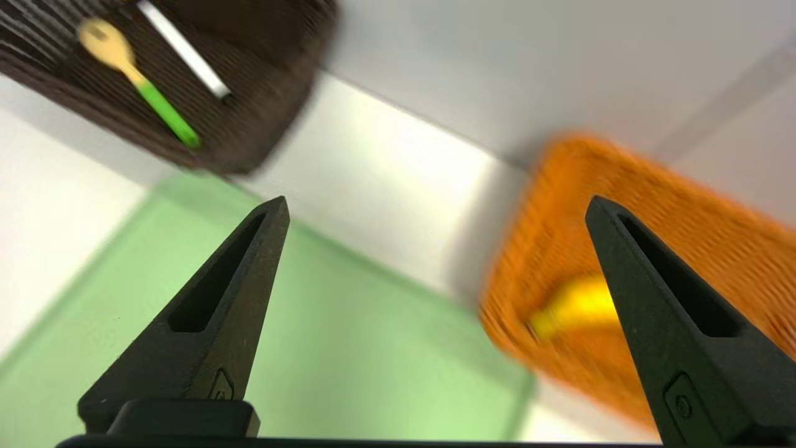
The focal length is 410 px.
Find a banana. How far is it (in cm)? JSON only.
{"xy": [579, 308], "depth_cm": 33.5}
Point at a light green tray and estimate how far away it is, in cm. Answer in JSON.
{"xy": [380, 366], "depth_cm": 34.0}
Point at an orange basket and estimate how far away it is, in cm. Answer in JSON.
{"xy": [731, 241], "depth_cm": 33.2}
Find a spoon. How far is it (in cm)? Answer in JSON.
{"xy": [103, 41], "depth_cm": 41.1}
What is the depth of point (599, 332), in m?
0.36
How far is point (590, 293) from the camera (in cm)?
33.9
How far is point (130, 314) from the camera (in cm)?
33.9
